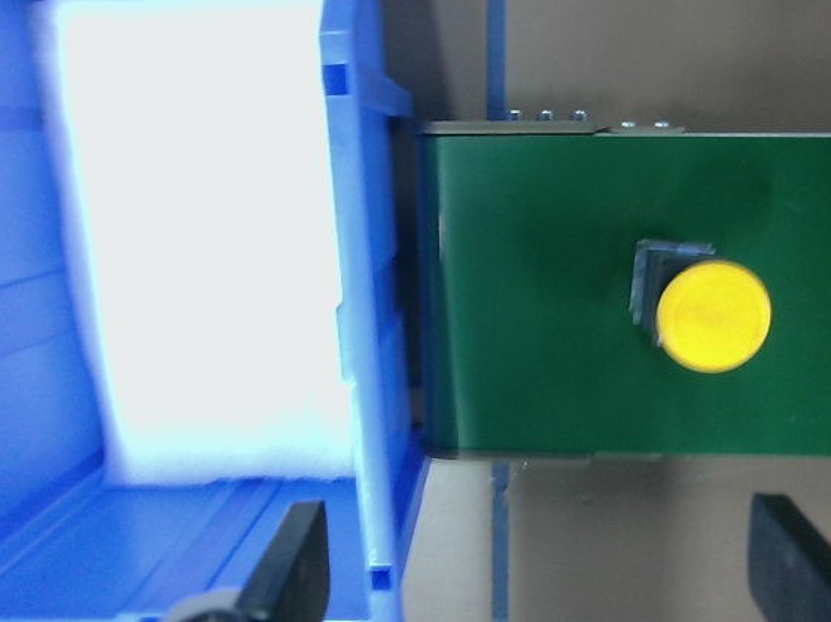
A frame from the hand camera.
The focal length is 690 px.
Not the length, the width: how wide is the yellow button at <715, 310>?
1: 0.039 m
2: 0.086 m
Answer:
1
